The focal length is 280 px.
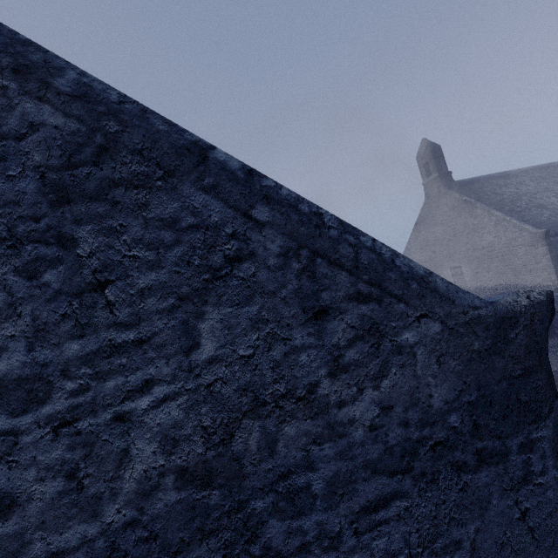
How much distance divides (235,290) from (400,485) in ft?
4.53

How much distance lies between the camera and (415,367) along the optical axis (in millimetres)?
1588

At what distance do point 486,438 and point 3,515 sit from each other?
8.01 ft

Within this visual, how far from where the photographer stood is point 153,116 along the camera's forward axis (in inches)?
61.2

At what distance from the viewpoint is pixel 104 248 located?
4.49 feet

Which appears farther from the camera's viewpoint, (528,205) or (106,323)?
(528,205)

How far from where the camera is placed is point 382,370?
155 centimetres

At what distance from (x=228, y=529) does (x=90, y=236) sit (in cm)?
157

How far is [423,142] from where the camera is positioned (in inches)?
933

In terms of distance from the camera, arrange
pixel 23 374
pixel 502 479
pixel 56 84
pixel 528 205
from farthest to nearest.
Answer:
pixel 528 205, pixel 502 479, pixel 56 84, pixel 23 374

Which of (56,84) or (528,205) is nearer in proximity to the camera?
(56,84)

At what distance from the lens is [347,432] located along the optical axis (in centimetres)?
149

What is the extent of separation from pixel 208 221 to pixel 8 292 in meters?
0.97

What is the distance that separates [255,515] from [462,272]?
26324mm

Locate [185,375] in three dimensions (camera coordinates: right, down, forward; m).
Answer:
(-0.46, 0.47, 1.37)

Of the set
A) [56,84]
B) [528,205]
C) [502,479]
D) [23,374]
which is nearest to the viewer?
[23,374]

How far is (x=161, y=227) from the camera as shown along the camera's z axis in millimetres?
1424

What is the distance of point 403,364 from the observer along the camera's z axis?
62.1 inches

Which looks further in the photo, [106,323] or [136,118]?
[136,118]

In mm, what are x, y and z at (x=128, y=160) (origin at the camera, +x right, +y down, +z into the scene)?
(-770, -605, 1429)

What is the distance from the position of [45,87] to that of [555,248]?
23.3 m

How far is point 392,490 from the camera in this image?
1506mm

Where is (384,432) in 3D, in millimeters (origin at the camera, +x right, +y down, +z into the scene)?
(573, 835, 1522)
